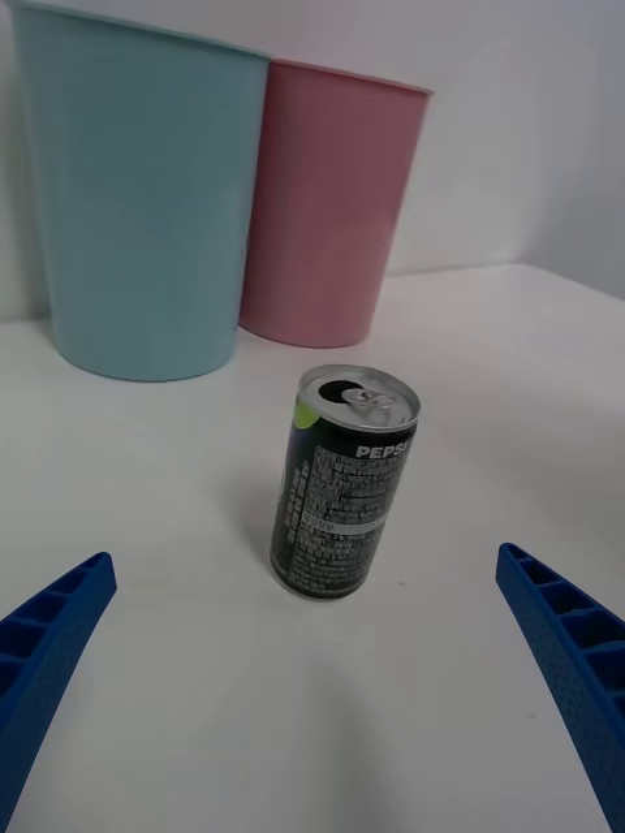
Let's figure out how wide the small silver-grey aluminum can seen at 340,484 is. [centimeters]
5 centimeters, roughly.
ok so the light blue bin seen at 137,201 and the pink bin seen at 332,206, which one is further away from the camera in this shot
That would be the pink bin.
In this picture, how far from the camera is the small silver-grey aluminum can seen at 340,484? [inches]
8 inches from the camera.
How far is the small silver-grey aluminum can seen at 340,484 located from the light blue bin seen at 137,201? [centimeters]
Around 23 centimeters.
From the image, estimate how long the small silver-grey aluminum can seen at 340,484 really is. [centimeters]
It's 11 centimeters long.
